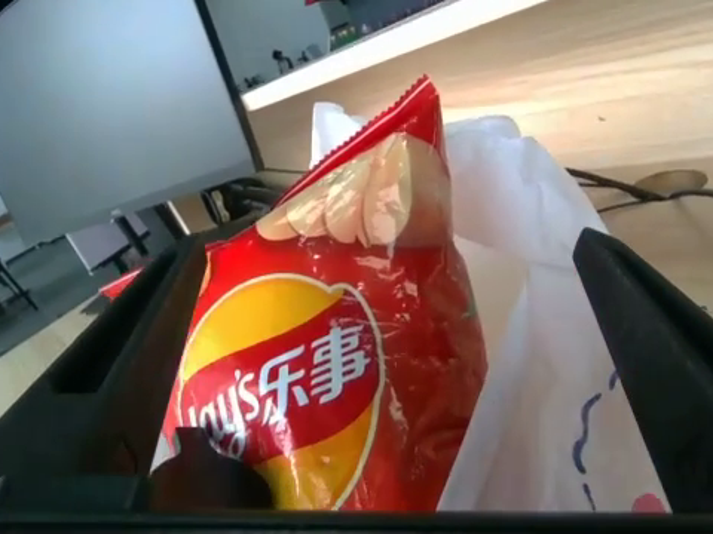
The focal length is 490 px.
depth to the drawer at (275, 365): Not in frame
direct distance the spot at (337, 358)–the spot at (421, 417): 1.2 inches
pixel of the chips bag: (314, 371)
